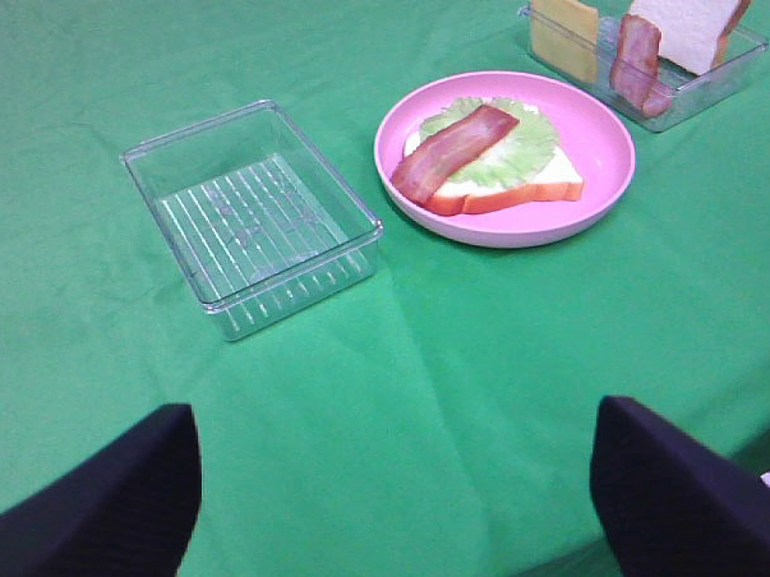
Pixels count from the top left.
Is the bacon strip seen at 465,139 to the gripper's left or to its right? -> Right, I think.
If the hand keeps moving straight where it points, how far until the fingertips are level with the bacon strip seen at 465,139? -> 42.9 centimeters in the pointing direction.
